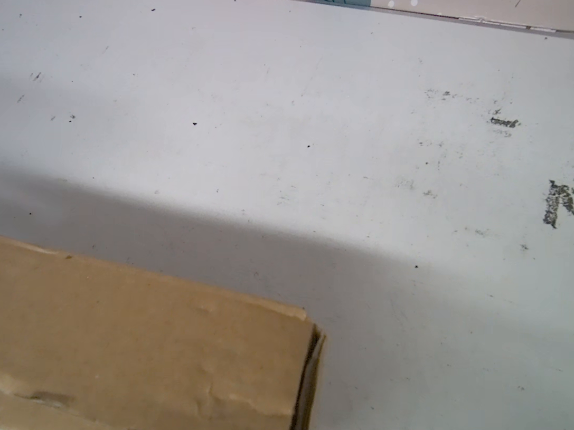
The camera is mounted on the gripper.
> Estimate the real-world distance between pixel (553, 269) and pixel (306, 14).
Roughly 15.3 inches
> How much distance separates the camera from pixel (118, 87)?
Roughly 17.1 inches
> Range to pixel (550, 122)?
Roughly 14.2 inches
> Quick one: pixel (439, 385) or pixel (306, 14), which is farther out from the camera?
Pixel (306, 14)
